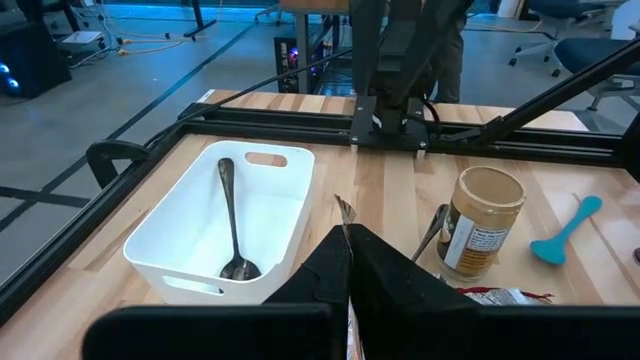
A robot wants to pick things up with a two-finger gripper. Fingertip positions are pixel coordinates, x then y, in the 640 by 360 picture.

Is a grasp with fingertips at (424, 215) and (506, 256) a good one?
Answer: No

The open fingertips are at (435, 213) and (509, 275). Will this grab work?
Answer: No

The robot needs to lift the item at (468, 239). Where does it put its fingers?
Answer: [[442, 191], [527, 220]]

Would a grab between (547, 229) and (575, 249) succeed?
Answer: Yes

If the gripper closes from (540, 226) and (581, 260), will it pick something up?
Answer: Yes

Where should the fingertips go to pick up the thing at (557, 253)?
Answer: [[524, 230], [585, 264]]

